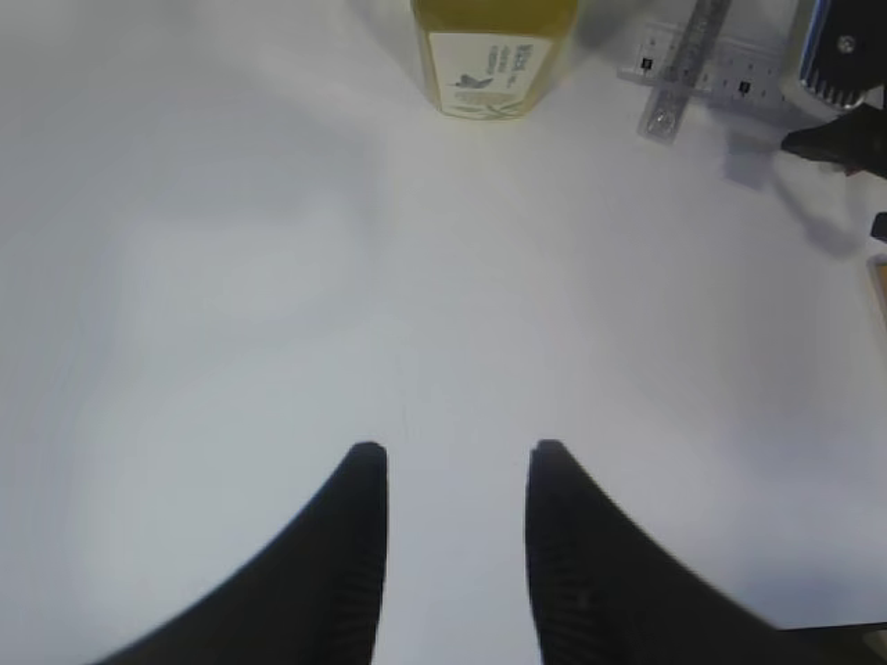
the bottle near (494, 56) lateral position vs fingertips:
1.6 cm right
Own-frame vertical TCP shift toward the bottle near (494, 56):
up
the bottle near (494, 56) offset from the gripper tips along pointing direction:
17.3 cm
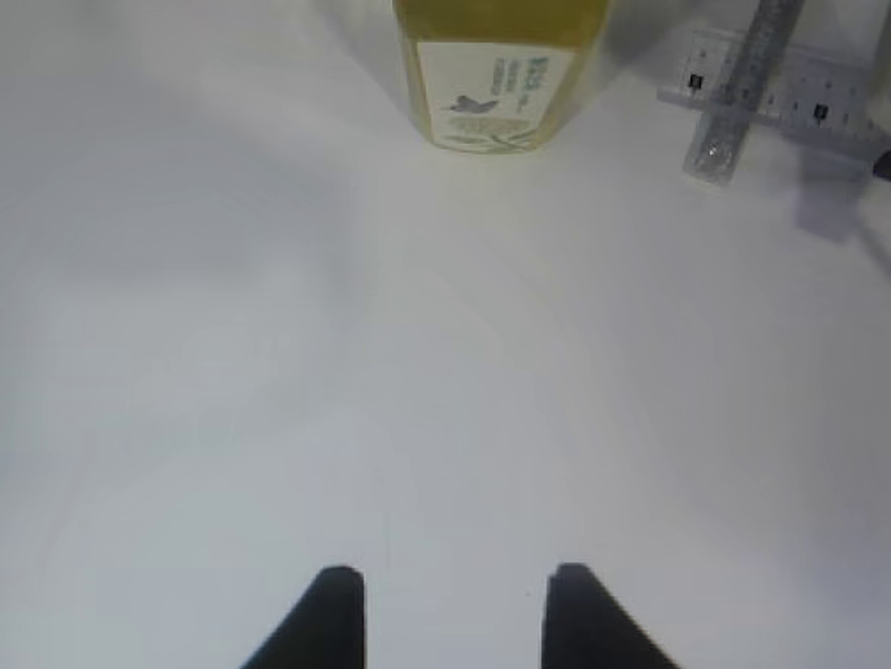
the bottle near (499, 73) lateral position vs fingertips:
1.5 cm right
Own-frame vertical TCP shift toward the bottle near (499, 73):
up
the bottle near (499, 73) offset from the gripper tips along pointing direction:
17.5 cm
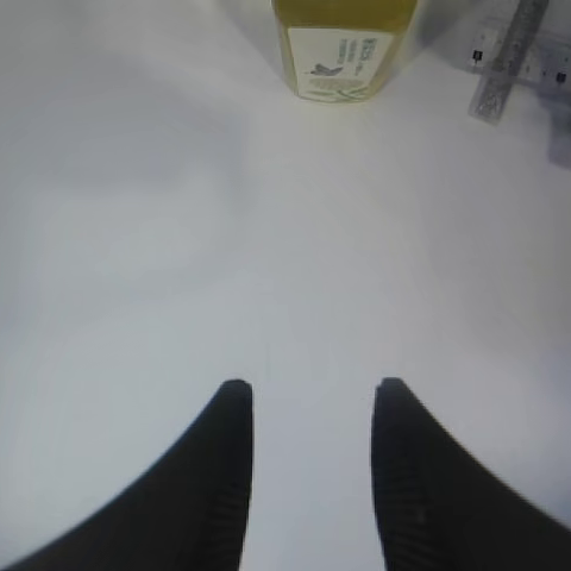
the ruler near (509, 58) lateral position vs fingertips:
12.1 cm right
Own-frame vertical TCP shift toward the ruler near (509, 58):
up
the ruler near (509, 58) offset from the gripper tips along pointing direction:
27.3 cm
